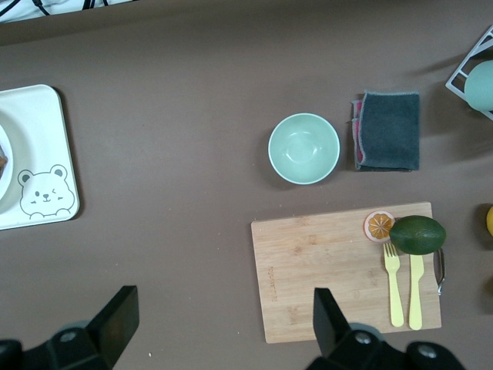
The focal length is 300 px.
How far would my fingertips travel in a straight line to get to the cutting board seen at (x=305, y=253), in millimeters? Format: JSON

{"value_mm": 412}

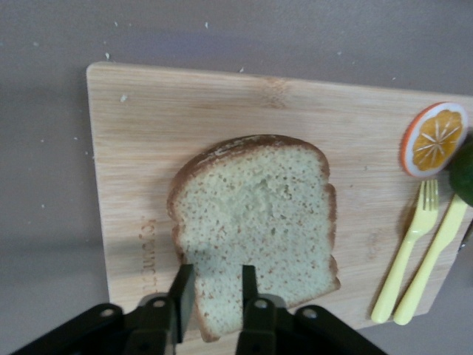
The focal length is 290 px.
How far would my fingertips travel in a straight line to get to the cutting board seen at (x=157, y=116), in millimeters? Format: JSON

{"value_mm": 99}

